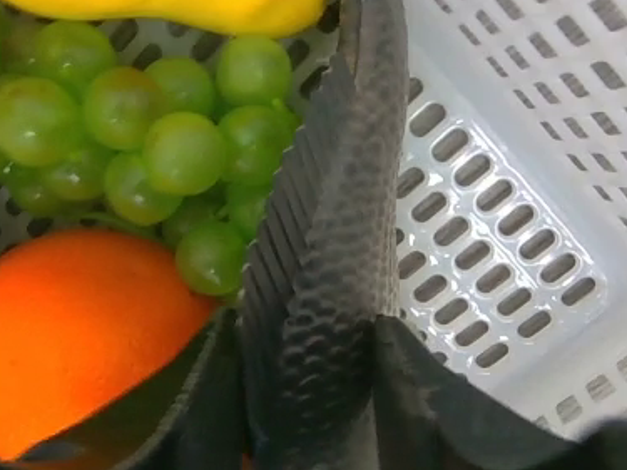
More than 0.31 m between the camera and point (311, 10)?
no
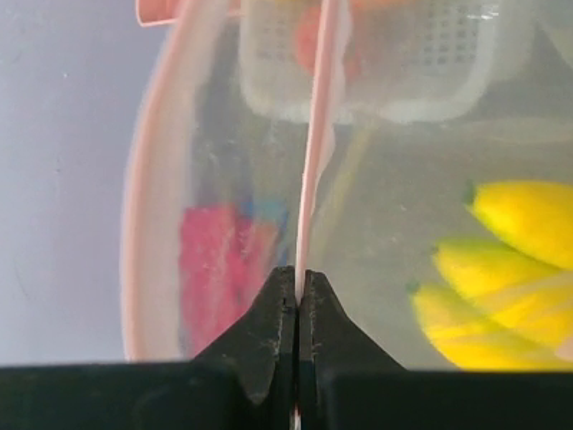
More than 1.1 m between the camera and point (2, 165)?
no
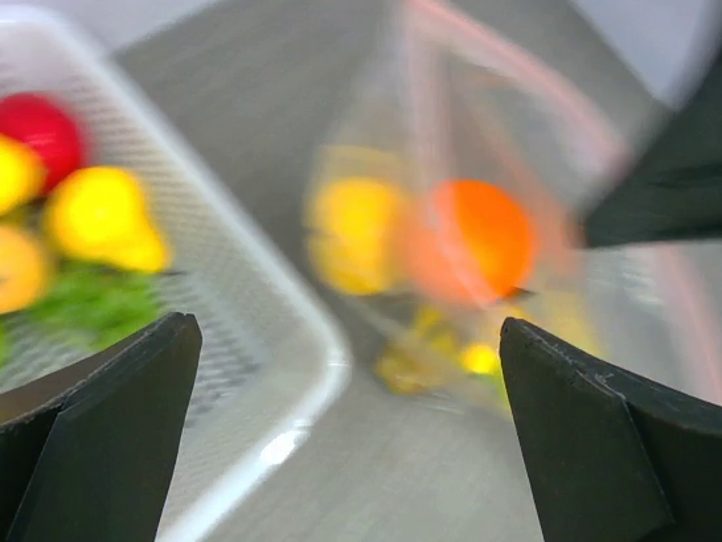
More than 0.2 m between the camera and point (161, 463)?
no
